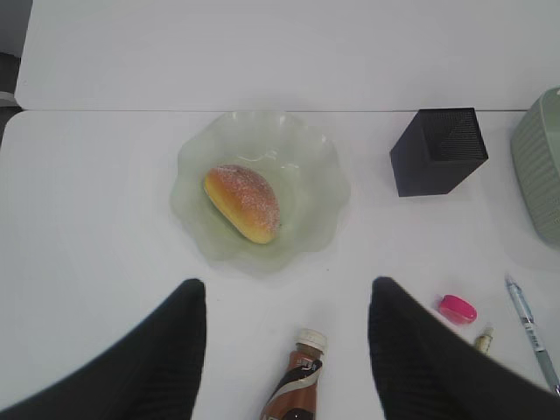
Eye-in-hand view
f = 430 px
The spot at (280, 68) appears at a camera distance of 67 centimetres.
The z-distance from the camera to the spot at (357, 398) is 49 centimetres.
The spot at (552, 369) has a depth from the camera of 52 centimetres.
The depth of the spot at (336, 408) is 49 centimetres.
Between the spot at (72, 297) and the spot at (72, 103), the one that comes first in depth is the spot at (72, 297).
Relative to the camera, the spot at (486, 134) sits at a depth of 65 centimetres.
